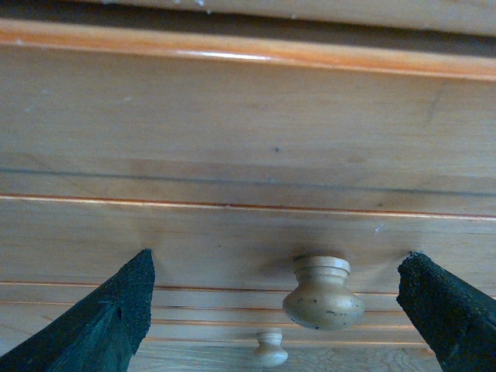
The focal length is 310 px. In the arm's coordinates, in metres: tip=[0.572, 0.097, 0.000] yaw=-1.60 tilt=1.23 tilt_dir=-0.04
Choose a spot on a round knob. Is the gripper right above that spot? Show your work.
Round knob: pixel (321, 304)
Going straight down, the gripper lands at: (272, 259)
Error right in the picture ≈ 0.013 m
Error up in the picture ≈ -0.015 m
Picture right, in the arm's axes = (cos(yaw), sin(yaw)) = (cos(-1.60), sin(-1.60)) = (-0.029, -1.000)
Picture up, in the arm's axes = (-sin(yaw), cos(yaw)) = (1.000, -0.029)
Move = error right · picture right + error up · picture up = 0.013 · (-0.029, -1.000) + (-0.015) · (1.000, -0.029) = (-0.015, -0.013) m
Target = tip + move = (0.572, 0.097) + (-0.015, -0.013) = (0.557, 0.084) m
Distance to move = √((-0.015)² + (-0.013)²) = 0.01985 m
Lined up (within 0.02 m)? 0.01985 < 0.02, so yes
